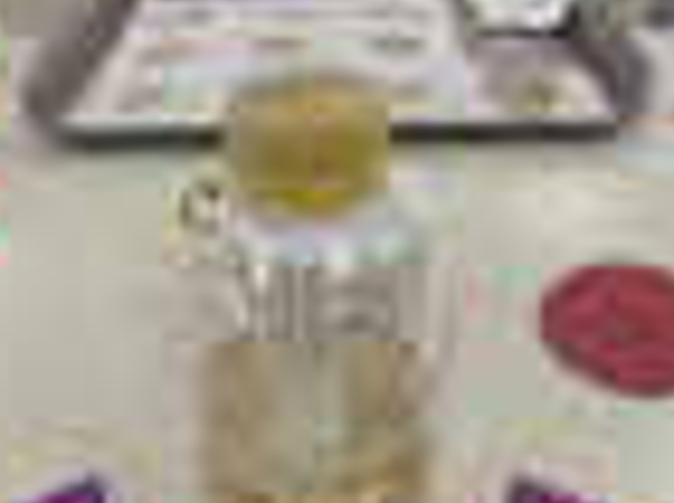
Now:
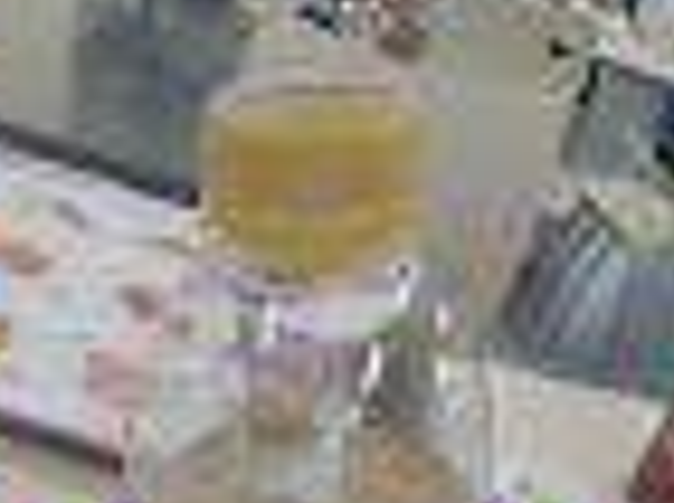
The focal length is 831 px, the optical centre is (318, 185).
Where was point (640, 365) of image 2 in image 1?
out of view
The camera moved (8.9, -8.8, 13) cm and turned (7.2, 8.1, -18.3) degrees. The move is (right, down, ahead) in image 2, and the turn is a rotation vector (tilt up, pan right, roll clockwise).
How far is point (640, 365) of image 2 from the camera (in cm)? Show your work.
In image 1: out of view, so can't triangulate
Depth ≈ 228.4 cm
